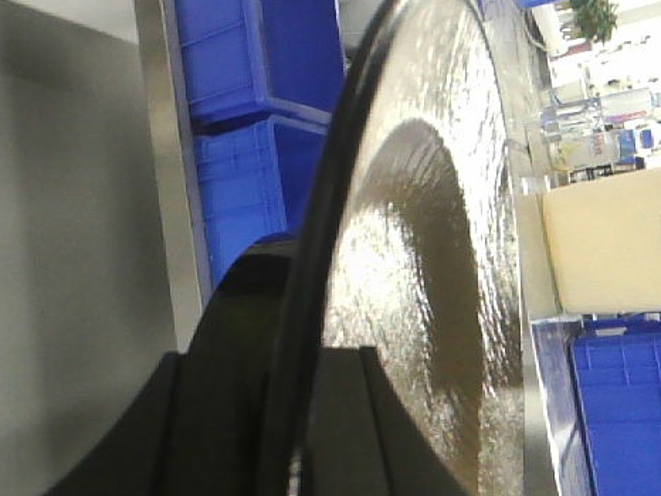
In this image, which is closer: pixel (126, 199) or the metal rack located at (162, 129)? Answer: metal rack located at (162, 129)
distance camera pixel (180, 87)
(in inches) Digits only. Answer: 43.1
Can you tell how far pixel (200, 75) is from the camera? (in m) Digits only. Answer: 1.087
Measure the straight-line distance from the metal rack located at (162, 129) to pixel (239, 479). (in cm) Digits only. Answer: 103.1
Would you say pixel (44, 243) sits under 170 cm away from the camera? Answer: Yes.
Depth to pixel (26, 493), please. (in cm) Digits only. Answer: 113.8
